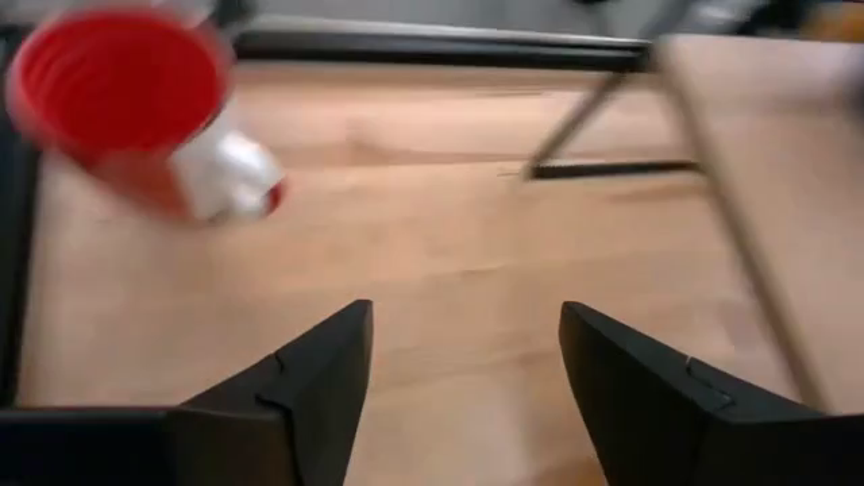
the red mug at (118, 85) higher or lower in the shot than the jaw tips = higher
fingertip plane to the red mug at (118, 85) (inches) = 5
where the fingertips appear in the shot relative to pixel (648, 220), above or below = below
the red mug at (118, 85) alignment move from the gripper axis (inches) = 6 left, then 2 up
